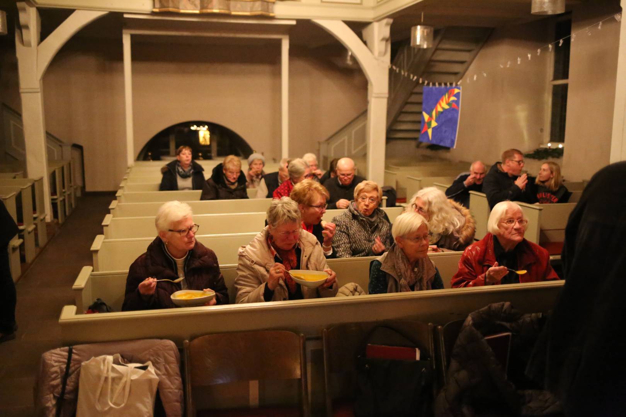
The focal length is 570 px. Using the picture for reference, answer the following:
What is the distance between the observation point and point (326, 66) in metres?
11.5

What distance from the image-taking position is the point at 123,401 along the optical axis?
2.19 m

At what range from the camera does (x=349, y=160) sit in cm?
539

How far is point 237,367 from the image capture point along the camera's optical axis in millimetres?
2418

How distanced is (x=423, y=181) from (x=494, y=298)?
4.98 meters

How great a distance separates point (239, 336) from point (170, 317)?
30 cm

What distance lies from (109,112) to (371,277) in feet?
30.0

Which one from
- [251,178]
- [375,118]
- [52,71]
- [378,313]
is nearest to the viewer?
[378,313]

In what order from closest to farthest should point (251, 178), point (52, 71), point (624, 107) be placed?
1. point (624, 107)
2. point (251, 178)
3. point (52, 71)

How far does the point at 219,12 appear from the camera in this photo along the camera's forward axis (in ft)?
25.4

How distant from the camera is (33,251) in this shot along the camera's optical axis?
254 inches

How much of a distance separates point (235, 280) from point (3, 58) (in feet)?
30.6

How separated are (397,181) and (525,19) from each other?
293 cm

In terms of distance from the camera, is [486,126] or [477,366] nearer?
[477,366]

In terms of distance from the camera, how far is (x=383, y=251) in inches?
151

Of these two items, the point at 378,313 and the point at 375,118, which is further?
the point at 375,118

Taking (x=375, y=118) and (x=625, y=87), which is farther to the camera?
(x=375, y=118)

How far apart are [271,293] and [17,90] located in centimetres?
943

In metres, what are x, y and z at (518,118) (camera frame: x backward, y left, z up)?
(-8.75, -3.15, 1.38)

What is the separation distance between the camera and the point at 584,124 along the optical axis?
290 inches

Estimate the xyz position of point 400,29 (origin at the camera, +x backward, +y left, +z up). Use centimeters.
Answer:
(-922, -141, 290)

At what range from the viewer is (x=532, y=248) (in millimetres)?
3242

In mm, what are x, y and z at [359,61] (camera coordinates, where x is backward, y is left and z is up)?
(-7969, -645, 2053)
